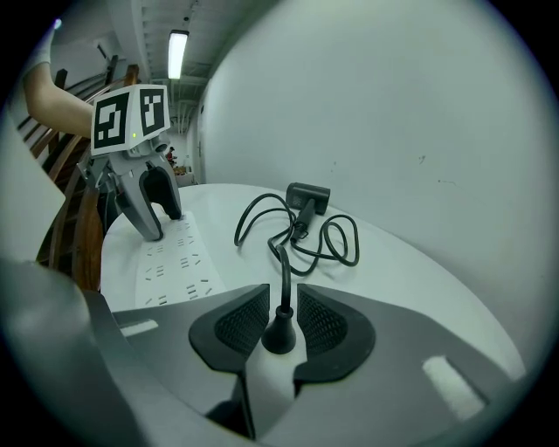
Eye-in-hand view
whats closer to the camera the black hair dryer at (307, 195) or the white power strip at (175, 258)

The white power strip

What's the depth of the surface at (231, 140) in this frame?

Approx. 40.7 inches

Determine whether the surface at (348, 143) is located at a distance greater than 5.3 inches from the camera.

Yes

